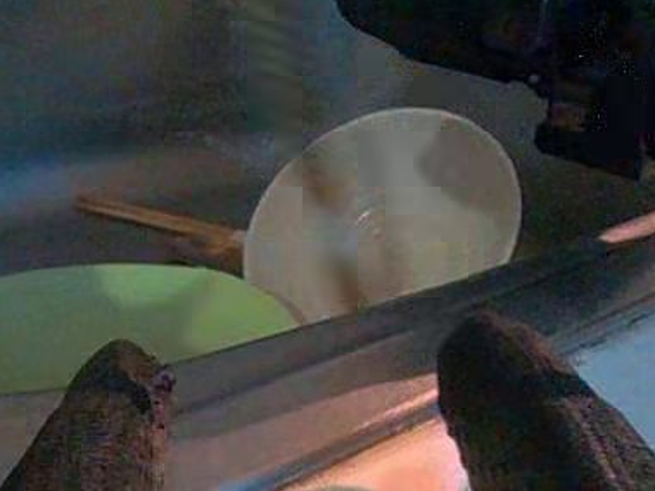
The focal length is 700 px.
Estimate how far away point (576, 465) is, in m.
0.069
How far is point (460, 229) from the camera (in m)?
0.383
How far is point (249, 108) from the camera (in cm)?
50.6
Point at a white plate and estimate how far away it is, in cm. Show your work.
Pixel: (386, 222)
Opposite edges: (244, 249), (513, 165)
Size in pixels = √((513 - 244)² + (249 - 165)²) = 282 px
True size ≈ 15.8 cm
Depth = focal length · true size / size in pixels = 700 · 15.8 / 282 = 39.2 cm
